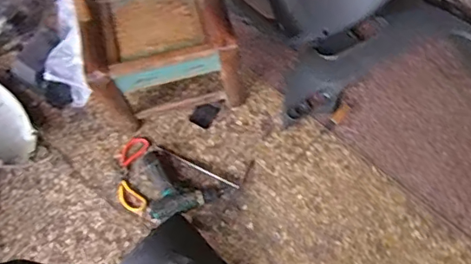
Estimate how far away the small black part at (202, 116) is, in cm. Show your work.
Edges: (214, 104), (198, 127)
True size ≈ 8.5 cm
Apparent size = √((214 - 198)² + (127 - 104)²) = 28 px
Focal length ≈ 500 px
Depth = focal length × true size / apparent size = 500 × 8.5 / 28 = 151.8 cm
